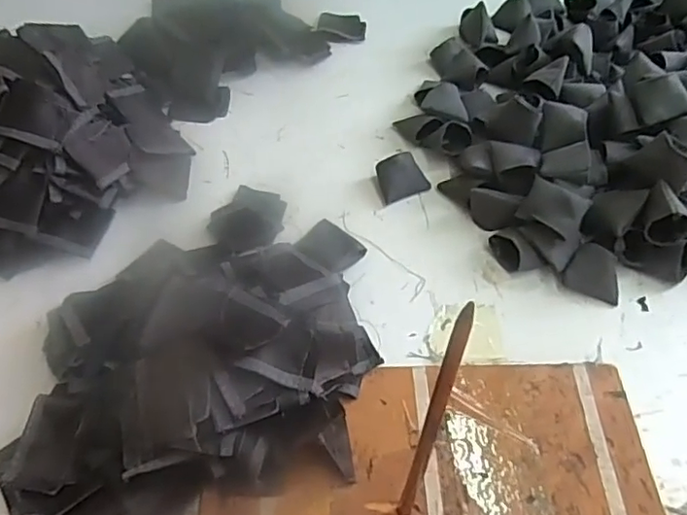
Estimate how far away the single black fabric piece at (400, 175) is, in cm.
50.1
